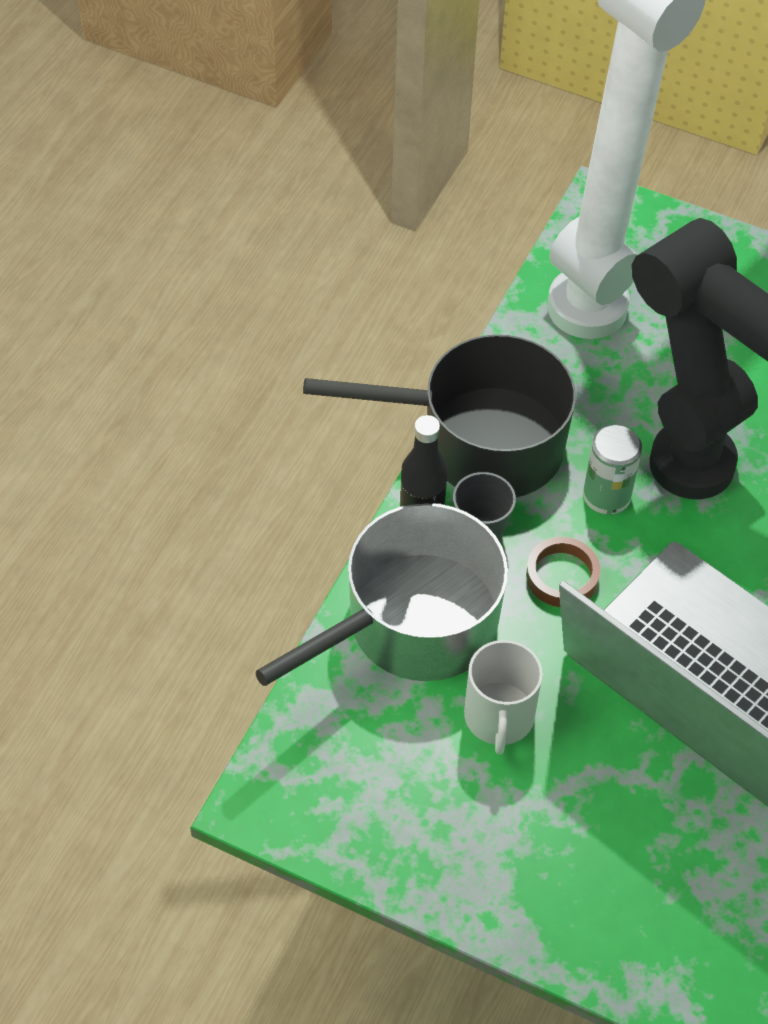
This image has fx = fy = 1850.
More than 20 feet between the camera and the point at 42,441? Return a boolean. false
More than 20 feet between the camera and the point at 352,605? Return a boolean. false
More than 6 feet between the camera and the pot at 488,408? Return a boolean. true
